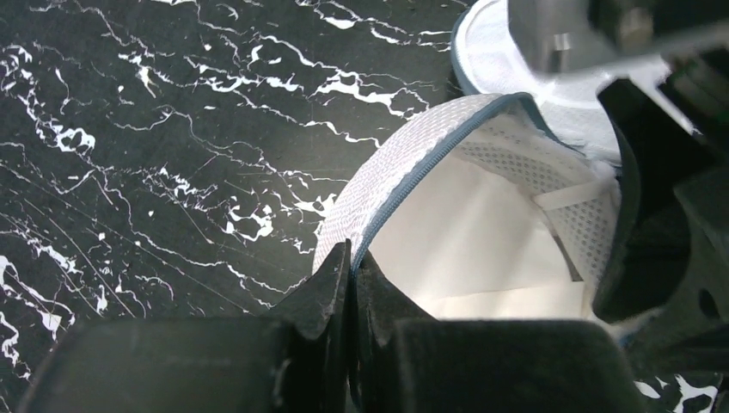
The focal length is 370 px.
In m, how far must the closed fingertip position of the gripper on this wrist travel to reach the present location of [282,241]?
0.147

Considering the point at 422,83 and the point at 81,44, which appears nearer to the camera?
the point at 422,83

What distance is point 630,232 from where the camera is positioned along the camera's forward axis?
149 millimetres

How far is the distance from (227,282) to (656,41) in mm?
282

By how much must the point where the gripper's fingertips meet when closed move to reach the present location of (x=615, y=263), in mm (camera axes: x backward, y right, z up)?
(-14, 117, -5)

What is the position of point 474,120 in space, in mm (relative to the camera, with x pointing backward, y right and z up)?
(-132, 42, 32)

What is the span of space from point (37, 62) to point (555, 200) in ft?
1.537

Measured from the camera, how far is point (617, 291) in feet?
0.565

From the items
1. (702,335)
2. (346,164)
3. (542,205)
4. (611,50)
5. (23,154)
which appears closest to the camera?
(611,50)

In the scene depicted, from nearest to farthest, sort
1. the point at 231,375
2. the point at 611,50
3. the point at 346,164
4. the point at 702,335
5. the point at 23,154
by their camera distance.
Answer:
the point at 231,375, the point at 611,50, the point at 702,335, the point at 346,164, the point at 23,154

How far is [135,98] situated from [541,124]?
1.091 ft

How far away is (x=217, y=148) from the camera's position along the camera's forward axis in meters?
0.309

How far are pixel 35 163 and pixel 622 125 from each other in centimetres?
43.9

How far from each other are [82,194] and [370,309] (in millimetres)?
344

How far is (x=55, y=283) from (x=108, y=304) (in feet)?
0.184

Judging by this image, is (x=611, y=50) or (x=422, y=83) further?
(x=422, y=83)

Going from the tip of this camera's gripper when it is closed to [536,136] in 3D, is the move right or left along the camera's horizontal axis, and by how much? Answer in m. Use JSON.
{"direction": "right", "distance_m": 0.087}

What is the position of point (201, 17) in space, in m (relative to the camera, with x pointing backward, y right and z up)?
(-0.336, -0.143, 0.176)

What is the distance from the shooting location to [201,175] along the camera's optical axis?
307mm

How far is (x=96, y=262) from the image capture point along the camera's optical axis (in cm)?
30.8

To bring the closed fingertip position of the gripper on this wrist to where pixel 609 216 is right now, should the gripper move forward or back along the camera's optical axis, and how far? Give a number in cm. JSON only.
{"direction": "forward", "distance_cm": 3.0}

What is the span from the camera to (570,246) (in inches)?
7.70

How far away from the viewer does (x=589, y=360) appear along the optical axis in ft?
0.101

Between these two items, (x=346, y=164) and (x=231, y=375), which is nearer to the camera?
(x=231, y=375)

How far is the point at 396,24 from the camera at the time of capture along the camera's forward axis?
30.4cm

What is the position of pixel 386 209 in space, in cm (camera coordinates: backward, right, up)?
(-12.6, 1.0, 0.0)

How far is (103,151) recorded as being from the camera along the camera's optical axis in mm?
327
